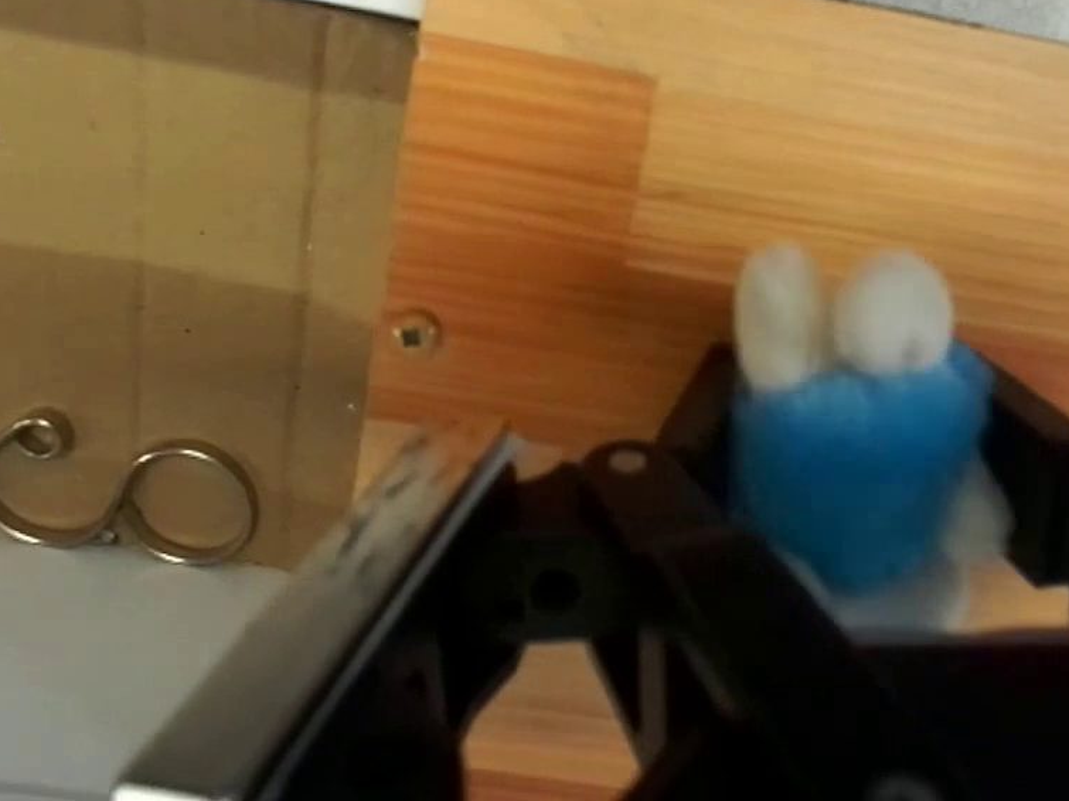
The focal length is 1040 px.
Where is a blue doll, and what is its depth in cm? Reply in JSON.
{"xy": [867, 494], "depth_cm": 13.3}
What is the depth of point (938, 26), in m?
0.159
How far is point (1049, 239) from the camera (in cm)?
16.7
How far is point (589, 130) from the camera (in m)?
0.159
